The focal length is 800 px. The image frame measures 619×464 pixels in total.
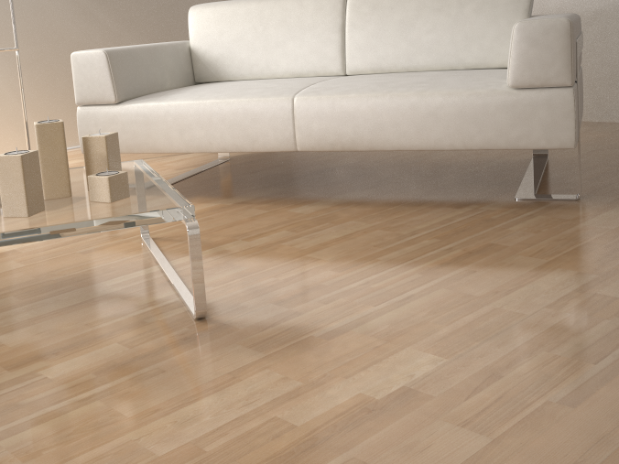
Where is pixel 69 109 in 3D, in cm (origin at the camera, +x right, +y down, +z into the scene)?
(-138, -70, 450)

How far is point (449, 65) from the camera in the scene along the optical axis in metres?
3.04

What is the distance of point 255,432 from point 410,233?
1.15 metres

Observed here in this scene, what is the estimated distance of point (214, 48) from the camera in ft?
11.0

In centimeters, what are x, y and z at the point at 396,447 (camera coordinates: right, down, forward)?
(13, 31, 121)

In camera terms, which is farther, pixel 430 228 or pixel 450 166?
pixel 450 166

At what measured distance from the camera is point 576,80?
8.38 ft

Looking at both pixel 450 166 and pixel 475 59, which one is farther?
pixel 450 166

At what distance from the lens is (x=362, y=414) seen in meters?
1.32

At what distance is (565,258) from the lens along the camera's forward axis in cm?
202

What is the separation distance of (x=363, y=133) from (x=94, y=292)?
105cm

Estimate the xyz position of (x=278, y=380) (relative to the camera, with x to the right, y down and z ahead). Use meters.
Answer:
(-0.06, 0.26, 1.45)

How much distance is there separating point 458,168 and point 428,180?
24 centimetres

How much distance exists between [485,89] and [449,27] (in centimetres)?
66

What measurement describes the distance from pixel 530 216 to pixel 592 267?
50 cm

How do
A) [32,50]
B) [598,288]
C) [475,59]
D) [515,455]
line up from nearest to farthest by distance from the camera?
[515,455] < [598,288] < [475,59] < [32,50]

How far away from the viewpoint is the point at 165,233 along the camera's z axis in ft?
8.22

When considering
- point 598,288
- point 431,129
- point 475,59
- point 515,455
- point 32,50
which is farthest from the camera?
point 32,50

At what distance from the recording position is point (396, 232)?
2.35 meters

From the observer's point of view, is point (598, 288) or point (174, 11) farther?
point (174, 11)

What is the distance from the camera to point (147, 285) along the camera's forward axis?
2018 mm

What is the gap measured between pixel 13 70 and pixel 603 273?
11.2 ft

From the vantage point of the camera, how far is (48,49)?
4.35 m
